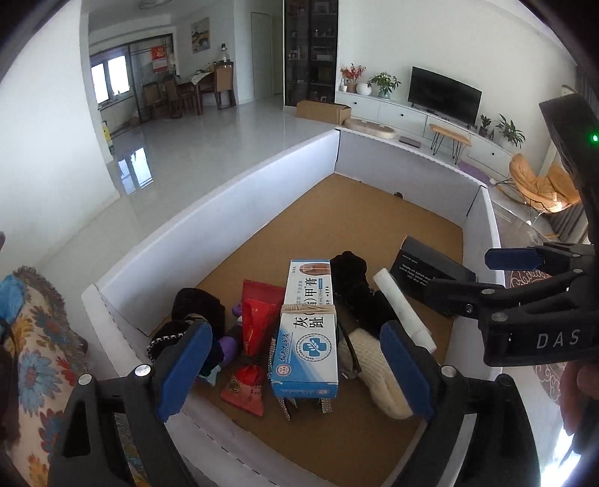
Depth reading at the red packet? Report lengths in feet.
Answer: The image puts the red packet at a depth of 0.6 ft.
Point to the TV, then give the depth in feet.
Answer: <444, 94>, 5.6 ft
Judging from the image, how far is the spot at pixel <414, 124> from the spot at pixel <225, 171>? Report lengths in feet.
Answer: Taking depth into account, the spot at pixel <414, 124> and the spot at pixel <225, 171> are 7.2 ft apart.
